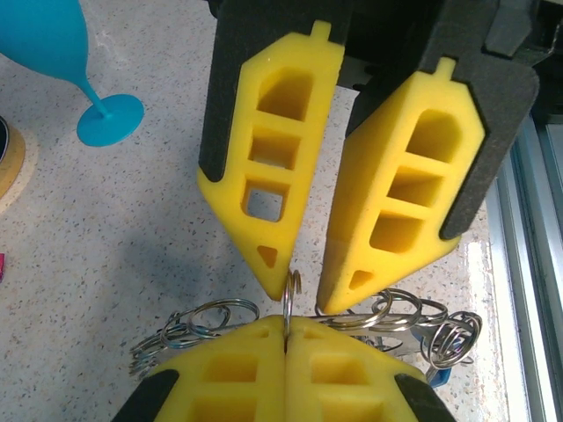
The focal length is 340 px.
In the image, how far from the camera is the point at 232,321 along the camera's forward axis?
24.3 cm

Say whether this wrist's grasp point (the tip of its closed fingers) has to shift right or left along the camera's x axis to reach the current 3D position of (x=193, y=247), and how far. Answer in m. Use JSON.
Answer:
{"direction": "left", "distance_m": 0.072}

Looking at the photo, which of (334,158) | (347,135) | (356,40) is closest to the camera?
(356,40)

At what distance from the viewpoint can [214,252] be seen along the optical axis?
27.3 centimetres

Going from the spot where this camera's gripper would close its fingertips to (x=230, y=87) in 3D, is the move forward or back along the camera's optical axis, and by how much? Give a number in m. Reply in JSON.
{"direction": "back", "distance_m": 0.022}

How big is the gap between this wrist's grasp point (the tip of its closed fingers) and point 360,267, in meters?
0.03

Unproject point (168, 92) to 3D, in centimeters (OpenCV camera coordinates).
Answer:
(-12.5, -13.0, 37.7)

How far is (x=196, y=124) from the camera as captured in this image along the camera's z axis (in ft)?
1.14

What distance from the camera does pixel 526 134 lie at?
28.5cm

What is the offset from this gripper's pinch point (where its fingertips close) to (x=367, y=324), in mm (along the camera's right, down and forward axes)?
(30, 7, 31)

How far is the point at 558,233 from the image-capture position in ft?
0.80

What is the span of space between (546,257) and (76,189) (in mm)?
397

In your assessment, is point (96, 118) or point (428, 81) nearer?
point (428, 81)

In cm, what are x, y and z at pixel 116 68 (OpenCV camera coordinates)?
(-20.1, -17.3, 41.3)

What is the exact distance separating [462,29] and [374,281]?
2.26 inches

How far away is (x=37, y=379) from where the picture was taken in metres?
0.24

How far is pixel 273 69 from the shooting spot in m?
0.07

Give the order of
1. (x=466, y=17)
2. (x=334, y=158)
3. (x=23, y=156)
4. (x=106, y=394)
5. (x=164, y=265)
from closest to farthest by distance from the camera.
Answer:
(x=466, y=17) → (x=106, y=394) → (x=164, y=265) → (x=334, y=158) → (x=23, y=156)

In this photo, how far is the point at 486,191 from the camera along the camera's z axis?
77mm

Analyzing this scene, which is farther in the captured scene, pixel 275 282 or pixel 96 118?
pixel 96 118

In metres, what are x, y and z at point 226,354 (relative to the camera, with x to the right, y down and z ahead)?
(-0.012, 0.030, 0.071)

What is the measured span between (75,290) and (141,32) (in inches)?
13.54

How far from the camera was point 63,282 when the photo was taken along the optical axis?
27.9 cm

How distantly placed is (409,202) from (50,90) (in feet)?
1.54

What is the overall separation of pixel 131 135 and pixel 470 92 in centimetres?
34.5

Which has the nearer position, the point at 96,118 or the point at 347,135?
the point at 347,135
